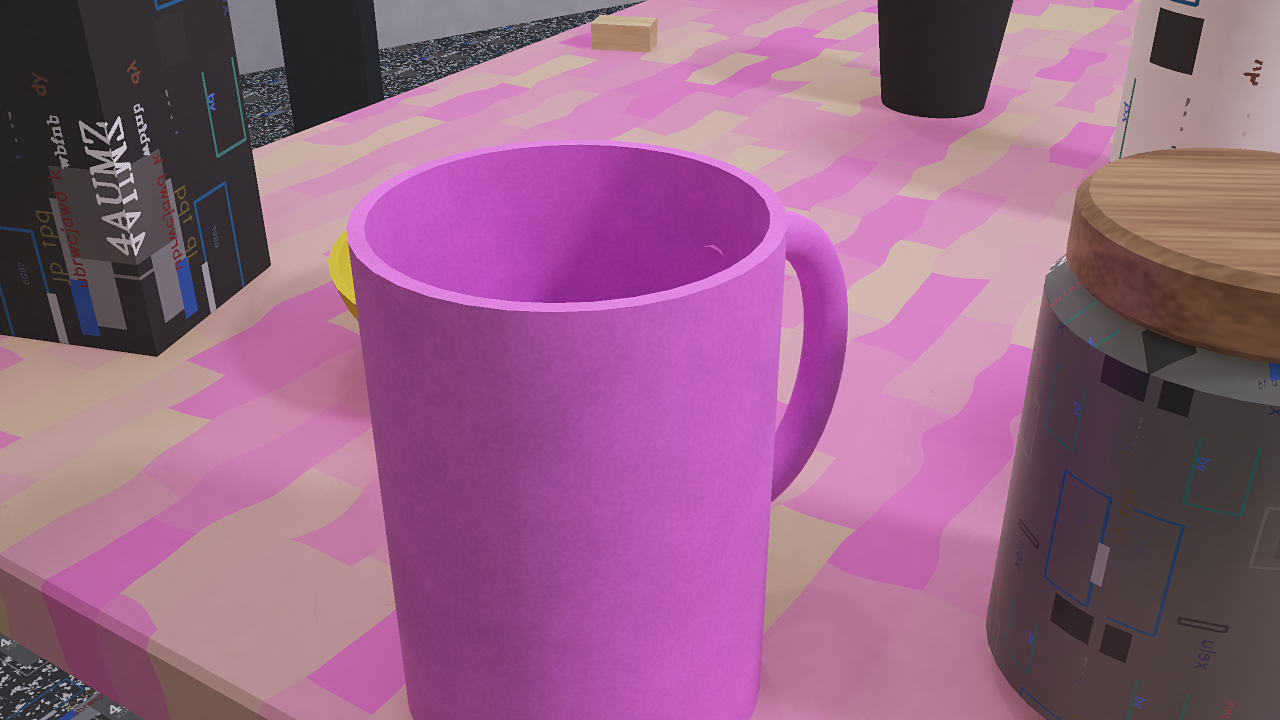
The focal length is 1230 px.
The distance between the lens and the mug at pixel x=586, y=422 is 19 cm.
Along the depth axis, the block at pixel x=624, y=33 lies beyond point x=58, y=95 by 34 cm.
From point x=727, y=515 to point x=2, y=648 it is 142 cm.
Between point x=2, y=648 and point x=868, y=17, the one that lies farther from the camera is point x=2, y=648.
